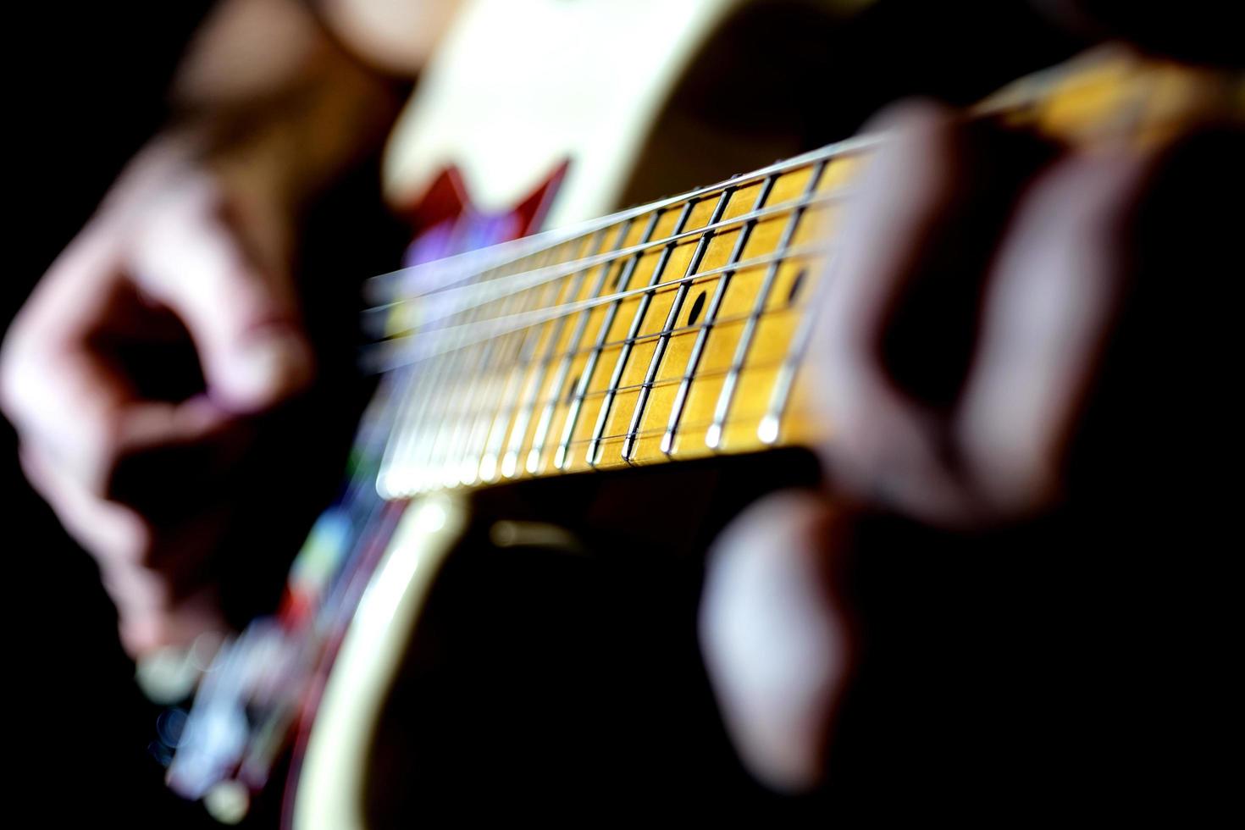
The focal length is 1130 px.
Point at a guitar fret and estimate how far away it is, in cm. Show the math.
Position in the image: (752, 321)
Edges: (707, 445), (819, 162)
Apparent size = sqrt((819 - 707)**2 + (445 - 162)**2) = 304 px
Actual size ~ 4.6 cm
Depth = focal length * actual size / apparent size = 1130 * 4.6 / 304 = 17.1 cm
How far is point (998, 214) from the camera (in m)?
0.13
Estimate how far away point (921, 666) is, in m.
0.14
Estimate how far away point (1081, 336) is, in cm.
11.6
